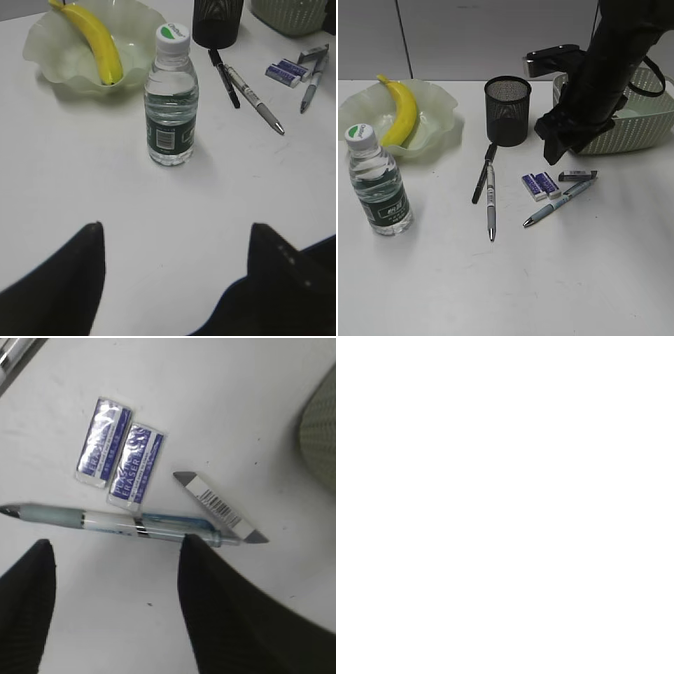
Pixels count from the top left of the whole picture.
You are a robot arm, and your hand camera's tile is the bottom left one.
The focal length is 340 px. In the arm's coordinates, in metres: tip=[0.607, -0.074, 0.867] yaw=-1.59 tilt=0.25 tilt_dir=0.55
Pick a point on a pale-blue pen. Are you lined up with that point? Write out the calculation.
Pale-blue pen: at (106, 521)
Going straight down, the gripper lands at: (134, 507)
Gap right in the image ≈ -0.017 m
Gap up in the image ≈ -0.010 m
Image right, in the arm's axes = (cos(yaw), sin(yaw)) = (cos(-1.59), sin(-1.59)) = (-0.019, -1.000)
Image up, in the arm's axes = (-sin(yaw), cos(yaw)) = (1.000, -0.019)
Move = gap right * image right + gap up * image up = -0.017 * (-0.019, -1.000) + (-0.010) * (1.000, -0.019) = (-0.010, 0.017) m
Goal = tip + move = (0.607, -0.074) + (-0.010, 0.017) = (0.597, -0.057) m
Distance to move = sqrt((-0.010)^2 + 0.017^2) = 0.01972 m
Lined up (within 0.02 m)? 0.01972 < 0.02, so yes
